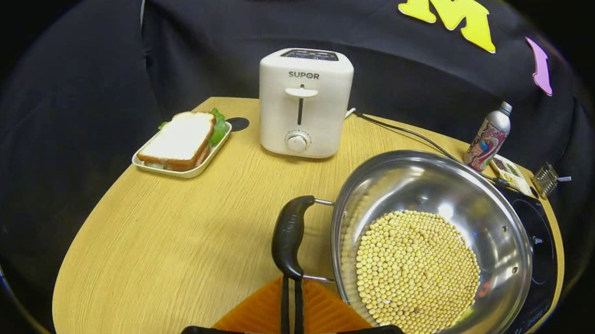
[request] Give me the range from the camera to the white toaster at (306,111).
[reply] Roughly 24.6 centimetres.
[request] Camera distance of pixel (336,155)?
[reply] Roughly 32.0 centimetres.
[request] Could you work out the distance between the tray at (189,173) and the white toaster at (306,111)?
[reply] Roughly 17.1 centimetres.
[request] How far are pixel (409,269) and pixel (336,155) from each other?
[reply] Roughly 21.1 centimetres.
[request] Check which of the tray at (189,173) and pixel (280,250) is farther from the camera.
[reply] The tray at (189,173).
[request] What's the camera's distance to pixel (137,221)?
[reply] Roughly 19.4 centimetres.
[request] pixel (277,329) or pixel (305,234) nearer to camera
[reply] Pixel (277,329).
